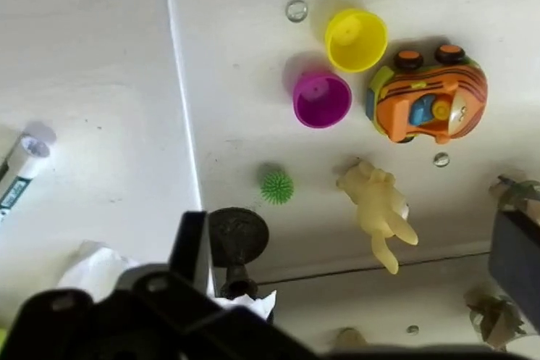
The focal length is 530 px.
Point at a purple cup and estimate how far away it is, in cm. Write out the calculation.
Position in the image: (322, 100)
Edge pixels: (292, 99), (351, 99)
Apparent size = 351 - 292 = 59 px
Real size ≈ 6.0 cm
Depth = focal length * real size / apparent size = 530 * 6.0 / 59 = 53.9 cm
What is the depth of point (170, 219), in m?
0.370
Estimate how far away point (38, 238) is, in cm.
36.5
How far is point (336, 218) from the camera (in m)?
0.661
